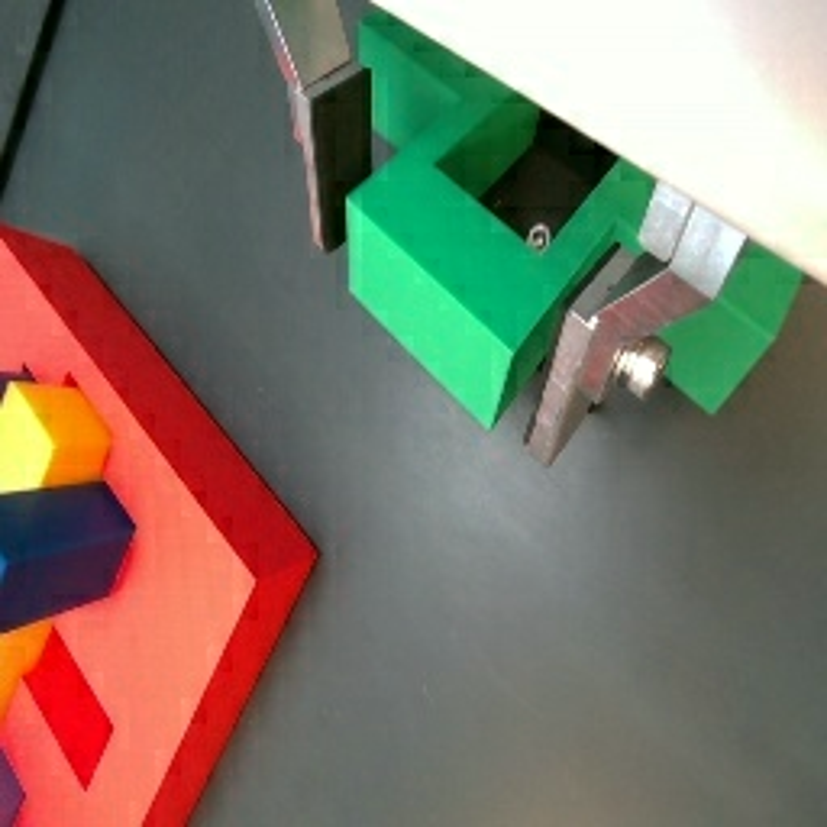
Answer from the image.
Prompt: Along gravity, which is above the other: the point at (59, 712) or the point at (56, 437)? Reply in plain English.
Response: The one that's higher is the point at (56, 437).

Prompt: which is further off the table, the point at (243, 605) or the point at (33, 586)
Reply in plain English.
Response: Of the point at (243, 605) and the point at (33, 586), the point at (33, 586) is higher.

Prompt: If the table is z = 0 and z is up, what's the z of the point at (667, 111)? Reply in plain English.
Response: The point at (667, 111) is 15.5cm above the table.

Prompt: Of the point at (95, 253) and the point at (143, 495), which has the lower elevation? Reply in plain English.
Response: The one that's lower is the point at (95, 253).

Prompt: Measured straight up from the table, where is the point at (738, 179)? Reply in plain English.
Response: Relative to the table, the height of the point at (738, 179) is 15.4cm.

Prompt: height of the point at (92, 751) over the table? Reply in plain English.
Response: Measured up from the table, the point at (92, 751) is at 4.2cm.

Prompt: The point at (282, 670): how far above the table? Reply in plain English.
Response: Measured up from the table, the point at (282, 670) is at 0.0cm.

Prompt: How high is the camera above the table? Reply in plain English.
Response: The lens's height over the table is 22.7cm.

